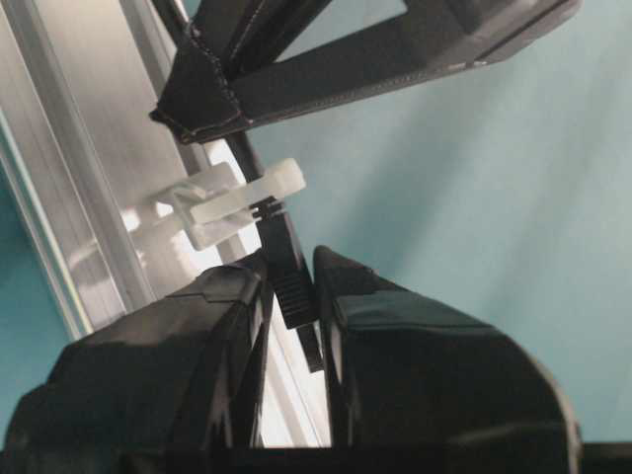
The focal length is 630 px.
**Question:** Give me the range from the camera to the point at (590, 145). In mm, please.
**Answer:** I'd estimate 321 mm.

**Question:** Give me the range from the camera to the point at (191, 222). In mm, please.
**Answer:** I'd estimate 166 mm.

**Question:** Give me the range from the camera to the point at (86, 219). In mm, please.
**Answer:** I'd estimate 159 mm.

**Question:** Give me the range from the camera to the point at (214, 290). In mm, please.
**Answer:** I'd estimate 105 mm.

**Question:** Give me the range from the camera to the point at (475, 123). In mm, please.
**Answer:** I'd estimate 277 mm.

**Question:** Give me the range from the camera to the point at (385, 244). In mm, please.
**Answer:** I'd estimate 243 mm.

